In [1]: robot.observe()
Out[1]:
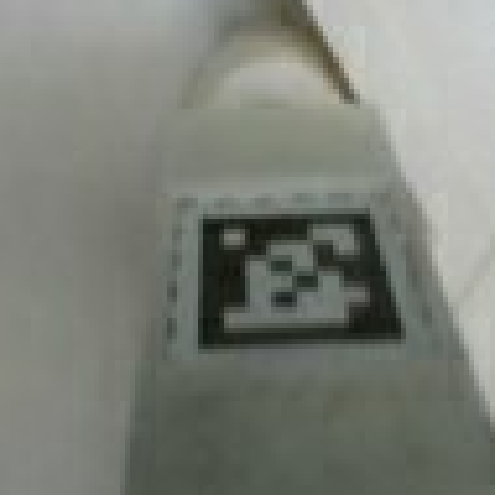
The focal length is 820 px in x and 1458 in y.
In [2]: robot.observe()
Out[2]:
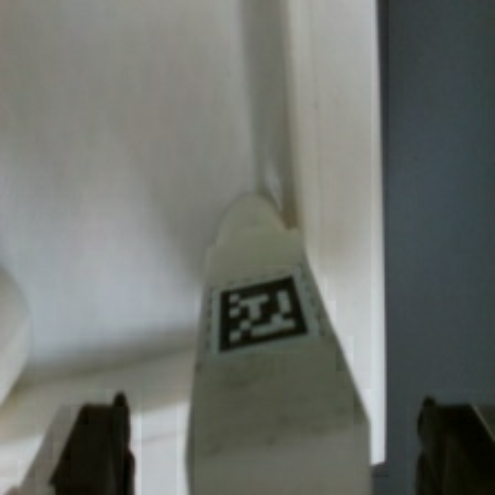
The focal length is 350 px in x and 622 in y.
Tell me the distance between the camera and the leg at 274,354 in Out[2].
About 8cm
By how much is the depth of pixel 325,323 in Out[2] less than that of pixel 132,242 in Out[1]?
8cm
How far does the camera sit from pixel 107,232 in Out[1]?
About 16cm
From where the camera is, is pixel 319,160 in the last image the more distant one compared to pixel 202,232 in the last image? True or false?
False
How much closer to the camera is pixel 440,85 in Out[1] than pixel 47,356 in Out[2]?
3cm
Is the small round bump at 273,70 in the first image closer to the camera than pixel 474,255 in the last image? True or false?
True
